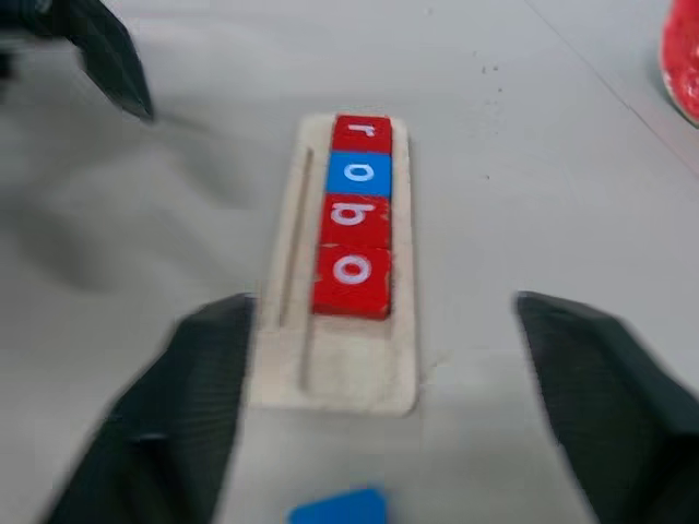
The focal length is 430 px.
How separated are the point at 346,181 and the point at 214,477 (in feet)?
0.53

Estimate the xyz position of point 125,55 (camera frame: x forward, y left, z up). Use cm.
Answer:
(16.0, 8.2, 7.8)

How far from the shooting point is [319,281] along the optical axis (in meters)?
0.17

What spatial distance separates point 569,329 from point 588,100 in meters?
0.25

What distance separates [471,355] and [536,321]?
7.9 cm

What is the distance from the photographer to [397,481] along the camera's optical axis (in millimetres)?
138

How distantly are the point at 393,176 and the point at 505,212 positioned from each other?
0.06 m

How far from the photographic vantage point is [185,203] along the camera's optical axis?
0.687 ft

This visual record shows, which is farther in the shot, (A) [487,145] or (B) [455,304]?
(A) [487,145]

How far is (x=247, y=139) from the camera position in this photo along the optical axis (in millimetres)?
239

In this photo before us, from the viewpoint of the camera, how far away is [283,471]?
0.14 m

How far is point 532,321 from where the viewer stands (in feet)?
0.30

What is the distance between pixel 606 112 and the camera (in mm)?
267

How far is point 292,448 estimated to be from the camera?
144 millimetres

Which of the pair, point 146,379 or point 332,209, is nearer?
point 146,379

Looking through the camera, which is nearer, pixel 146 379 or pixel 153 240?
pixel 146 379

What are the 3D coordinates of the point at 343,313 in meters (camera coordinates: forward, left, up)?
(0.172, 0.000, -0.021)

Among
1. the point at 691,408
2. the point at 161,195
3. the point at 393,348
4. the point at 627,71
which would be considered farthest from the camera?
the point at 627,71

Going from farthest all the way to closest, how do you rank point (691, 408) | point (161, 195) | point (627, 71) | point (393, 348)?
point (627, 71), point (161, 195), point (393, 348), point (691, 408)

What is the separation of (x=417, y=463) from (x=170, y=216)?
0.15 m

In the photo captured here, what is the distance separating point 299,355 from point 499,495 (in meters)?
0.08

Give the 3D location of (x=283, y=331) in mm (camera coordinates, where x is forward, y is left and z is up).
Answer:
(170, 24, -27)

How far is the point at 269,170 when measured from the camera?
0.740 feet
